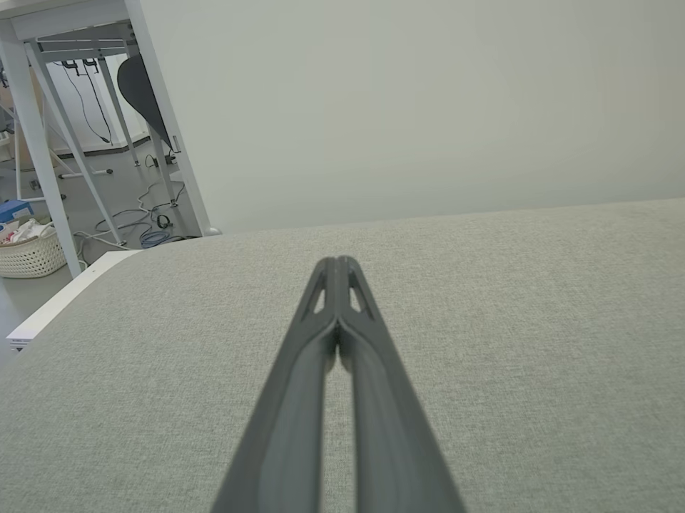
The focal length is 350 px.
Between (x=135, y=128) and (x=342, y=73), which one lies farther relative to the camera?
(x=135, y=128)

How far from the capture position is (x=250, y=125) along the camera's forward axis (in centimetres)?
65.6

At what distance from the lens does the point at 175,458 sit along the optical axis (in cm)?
22.4

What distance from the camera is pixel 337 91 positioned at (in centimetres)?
60.6

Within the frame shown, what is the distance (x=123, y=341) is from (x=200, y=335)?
0.265 ft

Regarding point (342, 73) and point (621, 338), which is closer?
point (621, 338)

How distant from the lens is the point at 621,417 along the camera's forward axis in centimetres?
21.7

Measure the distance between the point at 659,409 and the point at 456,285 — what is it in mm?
161

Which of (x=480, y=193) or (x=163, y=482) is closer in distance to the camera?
(x=163, y=482)

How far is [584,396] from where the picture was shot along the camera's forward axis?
23.1cm

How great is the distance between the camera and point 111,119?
7.506 feet

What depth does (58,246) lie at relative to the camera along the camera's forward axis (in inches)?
47.33

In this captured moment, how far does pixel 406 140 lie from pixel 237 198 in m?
0.376

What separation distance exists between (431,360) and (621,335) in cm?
14.4

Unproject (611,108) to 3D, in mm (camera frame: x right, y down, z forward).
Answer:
(452, -249, 583)

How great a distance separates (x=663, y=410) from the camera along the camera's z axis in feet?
0.714

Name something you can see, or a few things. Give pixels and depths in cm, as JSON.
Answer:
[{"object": "wicker basket", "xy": [21, 252], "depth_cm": 113.3}]

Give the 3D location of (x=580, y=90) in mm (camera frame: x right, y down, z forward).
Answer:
(392, -275, 571)
